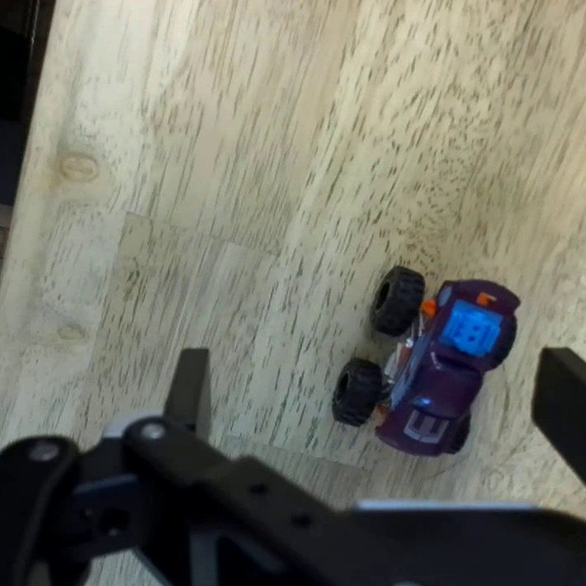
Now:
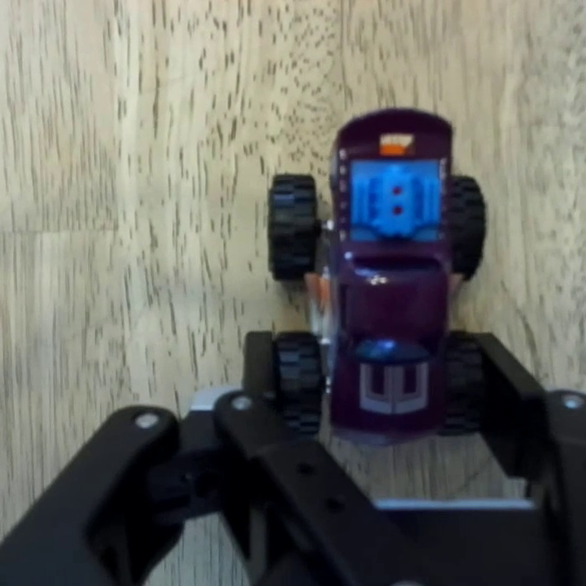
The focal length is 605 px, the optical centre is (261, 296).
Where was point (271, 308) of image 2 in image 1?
[358, 336]
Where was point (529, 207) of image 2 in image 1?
[538, 325]
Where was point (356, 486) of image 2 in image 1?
on the gripper
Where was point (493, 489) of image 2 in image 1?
[450, 480]
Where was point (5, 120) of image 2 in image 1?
[230, 160]
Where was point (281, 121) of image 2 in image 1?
[409, 222]
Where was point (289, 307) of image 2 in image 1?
[369, 339]
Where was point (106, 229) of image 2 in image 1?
[272, 253]
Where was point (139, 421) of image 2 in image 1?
on the gripper
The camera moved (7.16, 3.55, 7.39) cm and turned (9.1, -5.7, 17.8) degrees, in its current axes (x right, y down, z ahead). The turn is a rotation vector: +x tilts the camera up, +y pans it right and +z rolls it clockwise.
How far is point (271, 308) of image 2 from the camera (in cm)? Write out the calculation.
In image 1: (358, 336)
Lens distortion: small
Corrected for the turn = (358, 336) rotated by (-9.1, 5.7, -17.8) degrees = (446, 392)
Disparity in x = 446 - 271 = 175 px
Pixels from centre = 446 - 261 = 185 px
Depth = (focal length * move right - pixels from centre * move ahead) / disparity = (605 * 7.16 - 185 * 7.39) / 175 = (4331.8 - 1367.15) / 175 = 2964.65 / 175 = 16.9 cm
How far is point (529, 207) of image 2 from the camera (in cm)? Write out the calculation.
In image 1: (538, 325)
Lens distortion: small
Corrected for the turn = (538, 325) rotated by (-9.1, 5.7, -17.8) degrees = (627, 323)
Disparity in y = 323 - 207 = 116 px
Pixels from centre = 323 - 296 = 27 px
Depth = (focal length * move down - pixels from centre * move ahead) / disparity = (605 * 3.55 - 27 * 7.39) / 116 = (2147.75 - 199.53) / 116 = 1948.22 / 116 = 16.8 cm
